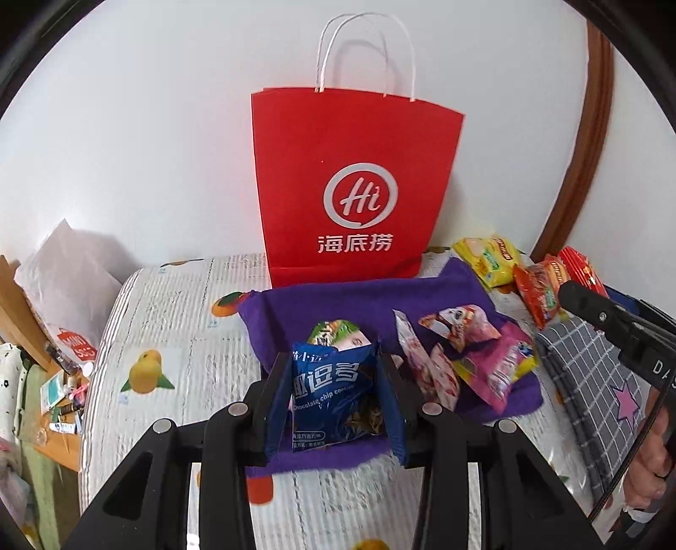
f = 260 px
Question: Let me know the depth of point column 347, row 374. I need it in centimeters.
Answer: Depth: 10.9 cm.

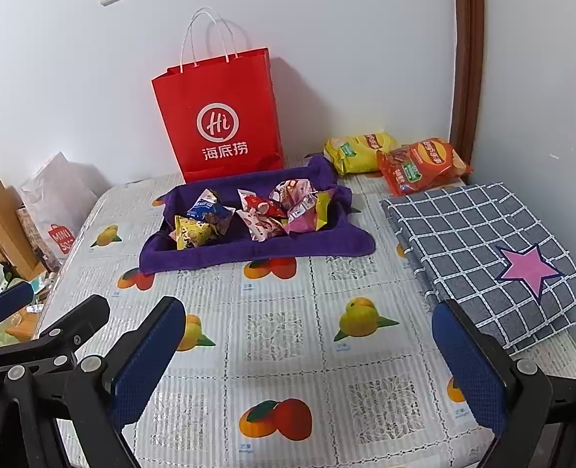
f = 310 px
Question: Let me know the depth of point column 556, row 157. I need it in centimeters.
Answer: Depth: 39.8 cm.

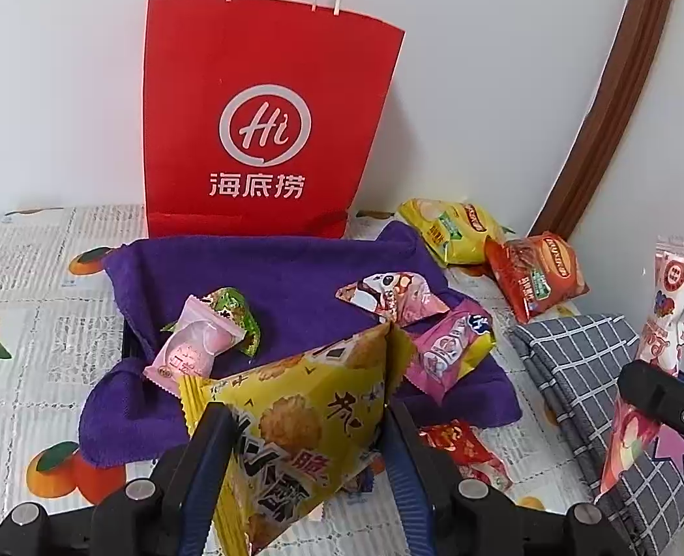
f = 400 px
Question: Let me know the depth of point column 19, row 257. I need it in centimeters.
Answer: Depth: 34.8 cm.

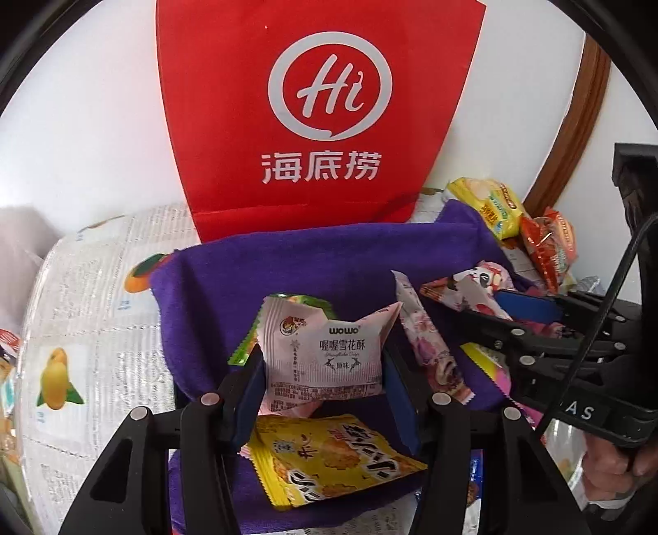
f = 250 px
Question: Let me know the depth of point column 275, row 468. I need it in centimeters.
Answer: Depth: 10.1 cm.

